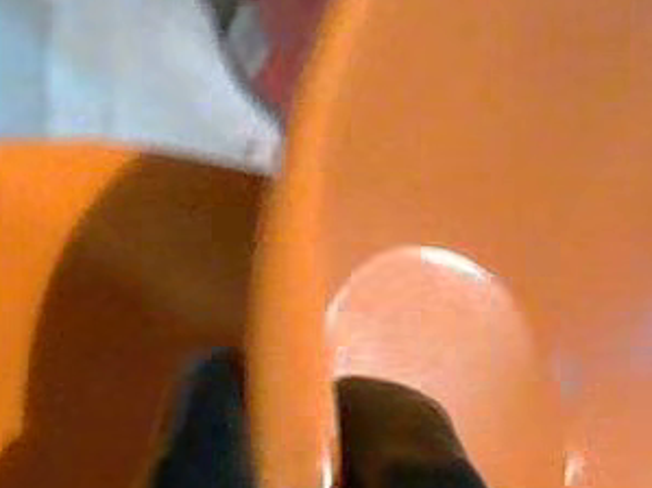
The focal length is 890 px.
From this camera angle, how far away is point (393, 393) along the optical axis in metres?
0.083

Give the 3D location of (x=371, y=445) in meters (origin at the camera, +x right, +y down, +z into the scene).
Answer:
(0.004, 0.017, 0.074)

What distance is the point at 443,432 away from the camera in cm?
7.7

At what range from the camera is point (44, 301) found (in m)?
0.156

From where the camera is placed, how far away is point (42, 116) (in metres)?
0.249

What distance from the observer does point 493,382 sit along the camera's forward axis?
165 mm

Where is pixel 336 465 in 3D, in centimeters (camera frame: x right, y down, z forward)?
(0.1, 1.9, 7.4)

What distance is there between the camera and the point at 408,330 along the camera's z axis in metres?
0.146

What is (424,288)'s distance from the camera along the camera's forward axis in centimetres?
15.2

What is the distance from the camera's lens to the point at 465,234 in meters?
0.162

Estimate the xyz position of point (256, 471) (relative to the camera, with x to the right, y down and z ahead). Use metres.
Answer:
(-0.006, 0.018, 0.069)

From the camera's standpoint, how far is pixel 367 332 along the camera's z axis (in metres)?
0.138
